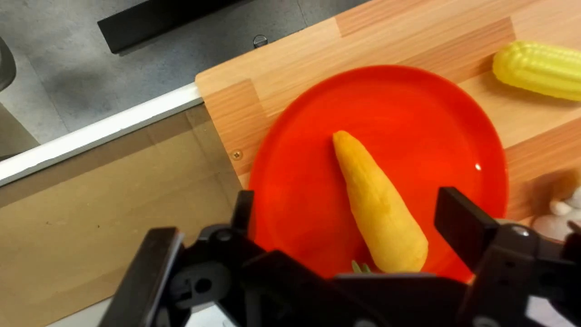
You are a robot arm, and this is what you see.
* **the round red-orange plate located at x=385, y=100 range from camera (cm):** 24
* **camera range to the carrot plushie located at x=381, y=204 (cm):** 21
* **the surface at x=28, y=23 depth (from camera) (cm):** 74
